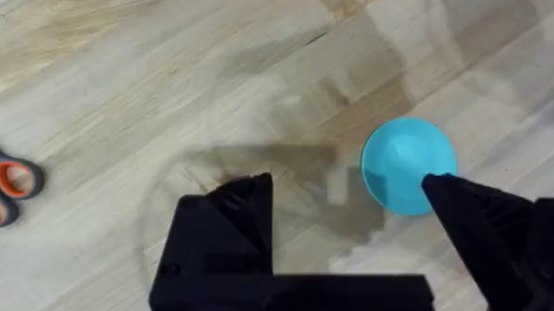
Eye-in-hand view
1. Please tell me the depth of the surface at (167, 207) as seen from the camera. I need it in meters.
0.377 meters
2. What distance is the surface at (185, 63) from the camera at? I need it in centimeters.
39.4 centimeters
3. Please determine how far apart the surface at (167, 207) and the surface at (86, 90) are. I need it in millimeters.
163 millimeters
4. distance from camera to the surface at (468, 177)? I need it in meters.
0.409 meters
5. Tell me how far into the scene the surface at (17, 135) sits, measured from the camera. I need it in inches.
14.6 inches
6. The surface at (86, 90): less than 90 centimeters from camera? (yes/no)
yes
